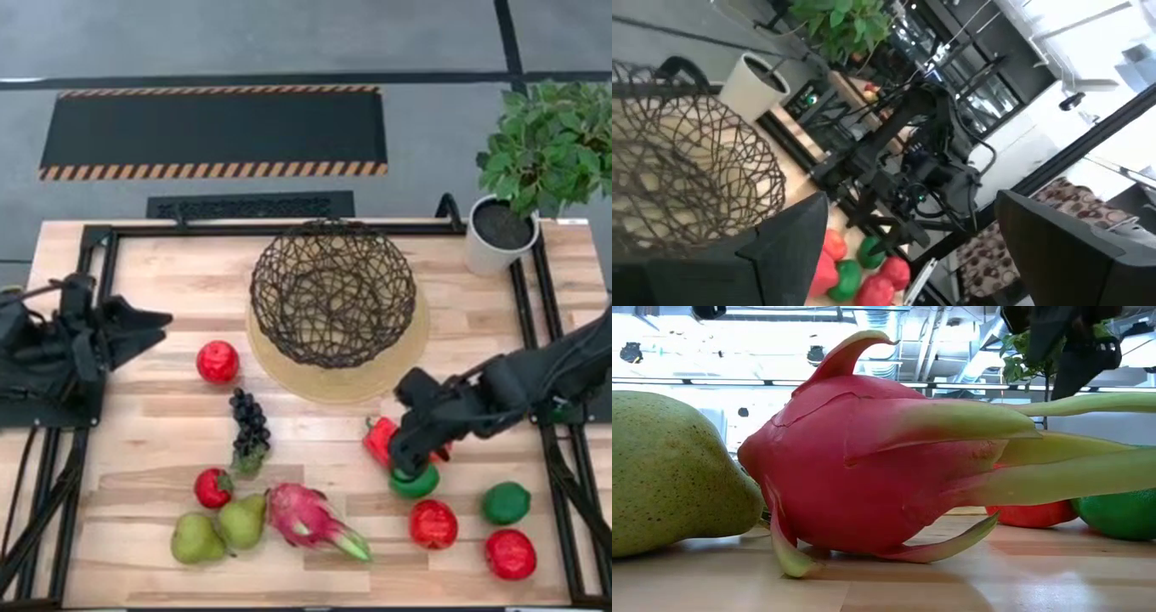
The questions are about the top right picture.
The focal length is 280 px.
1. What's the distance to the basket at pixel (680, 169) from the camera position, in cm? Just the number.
46.4
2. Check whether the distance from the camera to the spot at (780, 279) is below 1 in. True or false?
false
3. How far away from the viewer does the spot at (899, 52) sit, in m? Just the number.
5.264
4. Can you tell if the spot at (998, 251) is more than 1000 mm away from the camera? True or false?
true
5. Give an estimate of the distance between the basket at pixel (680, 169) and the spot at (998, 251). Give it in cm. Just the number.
303.4
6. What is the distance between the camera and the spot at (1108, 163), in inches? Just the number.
157.5
